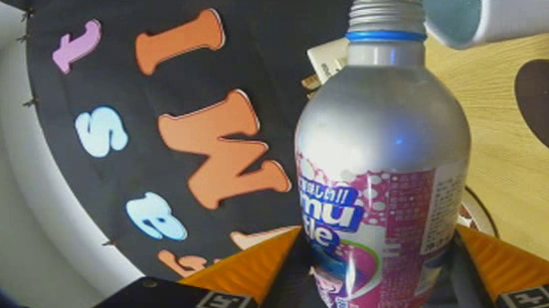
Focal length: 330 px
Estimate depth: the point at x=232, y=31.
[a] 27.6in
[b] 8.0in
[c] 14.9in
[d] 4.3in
a

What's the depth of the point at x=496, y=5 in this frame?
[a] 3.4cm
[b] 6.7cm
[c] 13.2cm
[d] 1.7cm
b

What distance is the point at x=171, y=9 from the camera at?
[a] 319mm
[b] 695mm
b

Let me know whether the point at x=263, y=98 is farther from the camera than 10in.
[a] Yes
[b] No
a

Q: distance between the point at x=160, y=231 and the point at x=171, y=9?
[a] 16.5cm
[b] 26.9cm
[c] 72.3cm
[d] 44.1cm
c

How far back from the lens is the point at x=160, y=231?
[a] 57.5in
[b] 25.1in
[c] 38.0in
c

